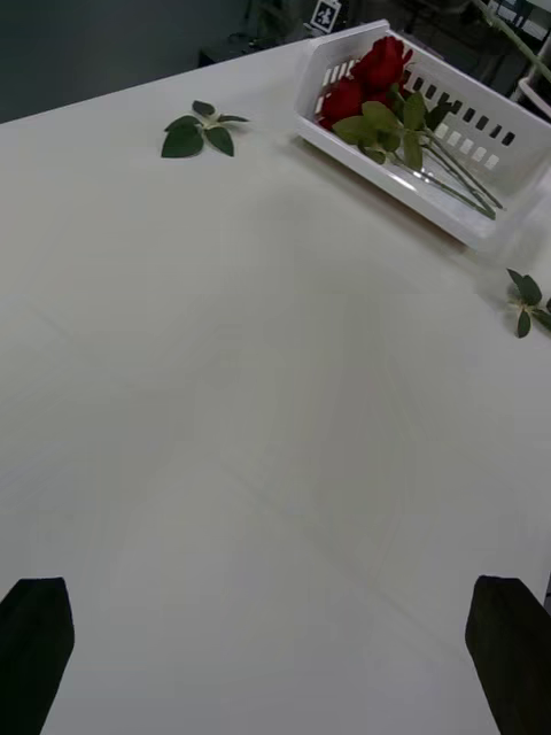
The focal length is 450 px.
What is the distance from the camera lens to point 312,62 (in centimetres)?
59.4

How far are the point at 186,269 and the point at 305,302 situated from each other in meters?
0.129

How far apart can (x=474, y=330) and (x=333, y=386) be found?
21.7 cm

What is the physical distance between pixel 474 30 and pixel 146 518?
445.1cm

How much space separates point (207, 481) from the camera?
1.127ft

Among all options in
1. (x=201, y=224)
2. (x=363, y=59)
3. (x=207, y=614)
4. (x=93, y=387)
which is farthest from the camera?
(x=363, y=59)

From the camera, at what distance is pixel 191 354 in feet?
1.328

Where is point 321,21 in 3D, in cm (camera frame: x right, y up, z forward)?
(21.9, 155.3, 199.1)

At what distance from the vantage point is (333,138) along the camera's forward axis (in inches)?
24.43

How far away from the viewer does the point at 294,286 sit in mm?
490

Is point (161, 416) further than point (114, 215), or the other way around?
point (114, 215)

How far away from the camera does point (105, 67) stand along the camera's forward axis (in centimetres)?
226.5

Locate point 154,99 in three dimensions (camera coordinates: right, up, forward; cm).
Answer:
(-16.6, 37.7, 62.6)

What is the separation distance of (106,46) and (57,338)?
8.893 feet

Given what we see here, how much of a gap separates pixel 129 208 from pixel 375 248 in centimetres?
29.9

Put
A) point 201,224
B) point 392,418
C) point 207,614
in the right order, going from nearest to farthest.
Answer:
point 207,614 < point 392,418 < point 201,224

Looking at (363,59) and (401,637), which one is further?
(363,59)

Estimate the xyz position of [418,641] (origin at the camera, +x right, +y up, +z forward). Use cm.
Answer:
(10.4, -19.6, 31.9)

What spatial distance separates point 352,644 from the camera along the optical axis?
307 mm

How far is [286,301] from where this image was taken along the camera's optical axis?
47.3 cm

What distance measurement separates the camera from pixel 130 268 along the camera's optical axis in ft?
1.452

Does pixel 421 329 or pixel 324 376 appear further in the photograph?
pixel 421 329

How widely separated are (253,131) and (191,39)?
8.705ft
